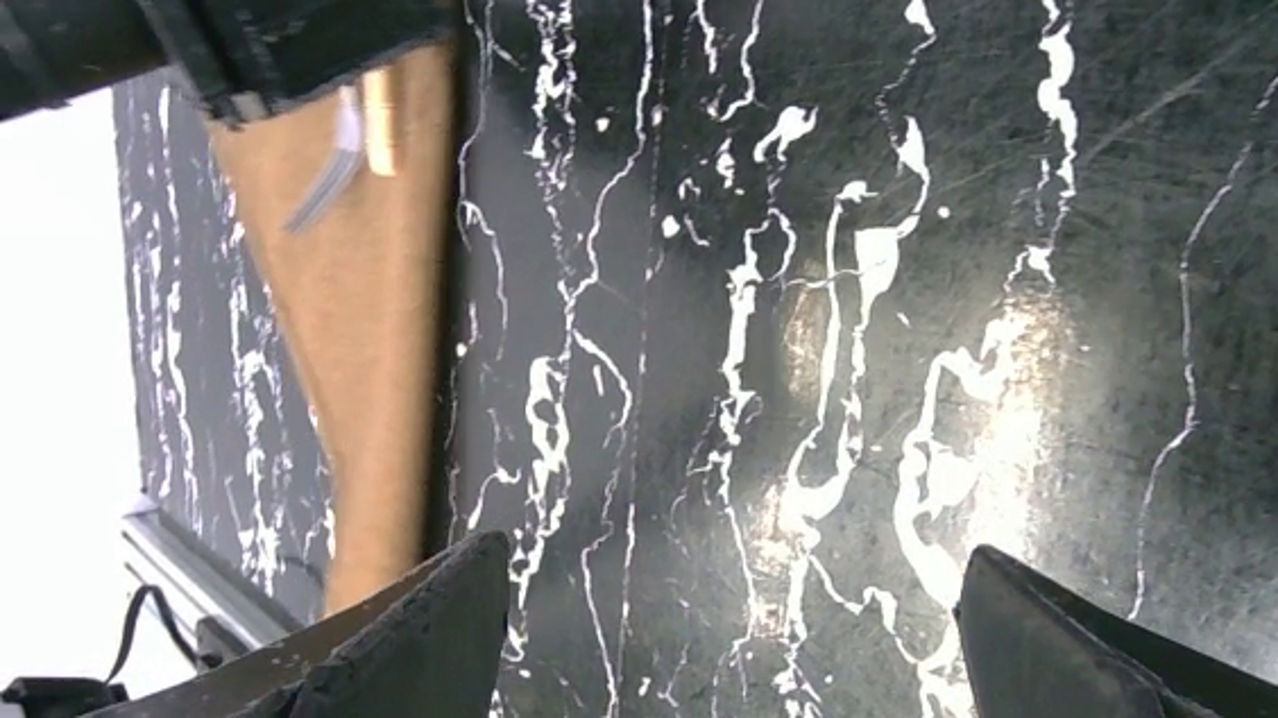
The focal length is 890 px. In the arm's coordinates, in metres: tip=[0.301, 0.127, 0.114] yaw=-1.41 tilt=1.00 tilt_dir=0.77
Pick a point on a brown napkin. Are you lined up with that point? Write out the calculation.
Brown napkin: pixel (354, 284)
Spot straight below the gripper: (997, 483)
Error right in the image ≈ -0.322 m
Error up in the image ≈ 0.067 m
Image right, in the arm's axes = (cos(yaw), sin(yaw)) = (cos(-1.41), sin(-1.41)) = (0.160, -0.987)
Image up, in the arm's axes = (-sin(yaw), cos(yaw)) = (0.987, 0.160)
Move = error right × image right + error up × image up = -0.322 × (0.160, -0.987) + 0.067 × (0.987, 0.160) = (0.015, 0.329) m
Goal = tip + move = (0.301, 0.127) + (0.015, 0.329) = (0.316, 0.456) m
Distance to move = √(0.015² + 0.329²) = 0.329 m
Lined up (within 0.02 m)? 0.329 ≥ 0.02, so no
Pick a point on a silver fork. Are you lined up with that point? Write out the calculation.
Silver fork: pixel (350, 148)
Spot straight below the gripper: (997, 483)
Error right in the image ≈ -0.321 m
Error up in the image ≈ 0.131 m
Image right, in the arm's axes = (cos(yaw), sin(yaw)) = (cos(-1.41), sin(-1.41)) = (0.160, -0.987)
Image up, in the arm's axes = (-sin(yaw), cos(yaw)) = (0.987, 0.160)
Move = error right × image right + error up × image up = -0.321 × (0.160, -0.987) + 0.131 × (0.987, 0.160) = (0.078, 0.338) m
Goal = tip + move = (0.301, 0.127) + (0.078, 0.338) = (0.379, 0.465) m
Distance to move = √(0.078² + 0.338²) = 0.347 m
Lined up (within 0.02 m)? 0.347 ≥ 0.02, so no
